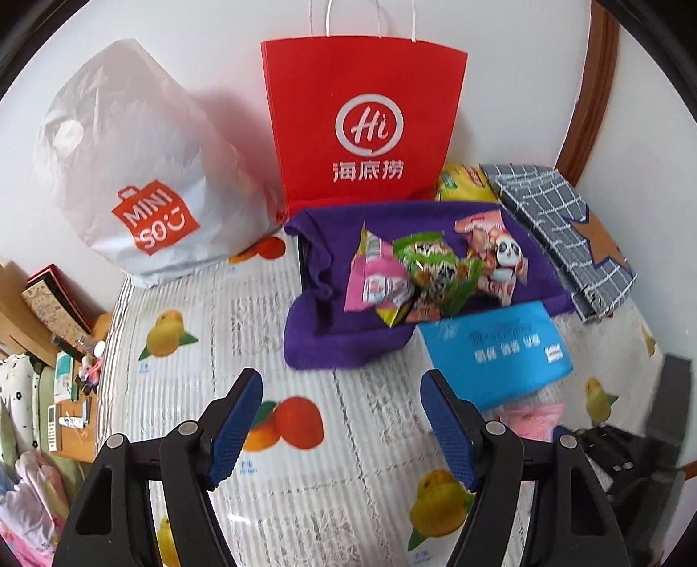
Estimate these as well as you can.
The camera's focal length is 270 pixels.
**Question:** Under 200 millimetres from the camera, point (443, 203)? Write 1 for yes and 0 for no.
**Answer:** 0

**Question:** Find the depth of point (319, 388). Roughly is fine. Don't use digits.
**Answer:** Two hundred forty-two millimetres

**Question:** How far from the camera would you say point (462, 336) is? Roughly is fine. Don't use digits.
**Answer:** Two hundred eleven millimetres

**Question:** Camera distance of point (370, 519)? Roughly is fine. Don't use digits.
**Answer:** One hundred sixty-one millimetres

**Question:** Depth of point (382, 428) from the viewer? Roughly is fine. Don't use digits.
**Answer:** Two hundred eighteen millimetres

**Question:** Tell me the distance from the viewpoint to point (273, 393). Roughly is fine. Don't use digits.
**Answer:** Two hundred thirty-six millimetres

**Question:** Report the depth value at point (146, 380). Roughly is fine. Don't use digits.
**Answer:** Two hundred thirty-two millimetres

